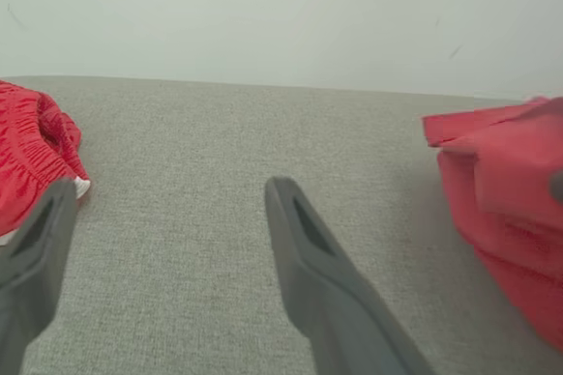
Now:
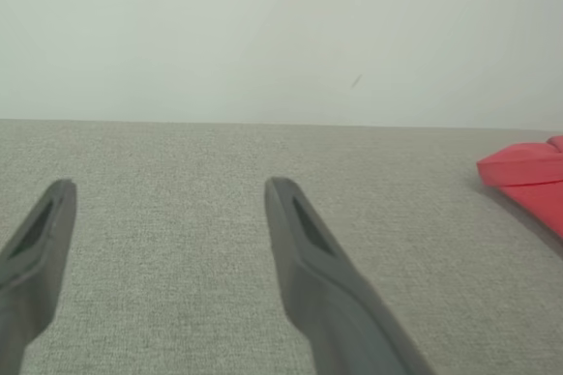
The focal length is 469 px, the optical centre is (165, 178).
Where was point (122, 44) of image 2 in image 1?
[219, 5]
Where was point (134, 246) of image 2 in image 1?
[251, 196]
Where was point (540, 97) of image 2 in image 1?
out of view
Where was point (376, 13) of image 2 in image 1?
out of view
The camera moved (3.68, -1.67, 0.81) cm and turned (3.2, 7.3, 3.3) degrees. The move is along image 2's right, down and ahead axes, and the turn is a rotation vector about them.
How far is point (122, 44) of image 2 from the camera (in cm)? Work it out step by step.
Same point in image 1: (219, 5)
Lens distortion: small
Without the rotation = (219, 5) rotated by (-3.2, -7.3, -3.3) degrees = (150, 34)
Disparity in x = 150 - 122 = 28 px
Pixels from centre = 150 - 165 = -15 px
Depth = (focal length * move right - pixels from centre * move ahead) / disparity = (469 * 3.68 - (-15) * 0.81) / 28 = (1725.92 - (-12.15)) / 28 = 1738.07 / 28 = 62.1 cm
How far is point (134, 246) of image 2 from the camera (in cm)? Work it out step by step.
Same point in image 1: (251, 196)
Lens distortion: small
Without the rotation = (251, 196) rotated by (-3.2, -7.3, -3.3) degrees = (192, 219)
Disparity in x = 192 - 134 = 58 px
Pixels from centre = 192 - 165 = 27 px
Depth = (focal length * move right - pixels from centre * move ahead) / disparity = (469 * 3.68 - 27 * 0.81) / 58 = (1725.92 - 21.87) / 58 = 1704.05 / 58 = 29.4 cm
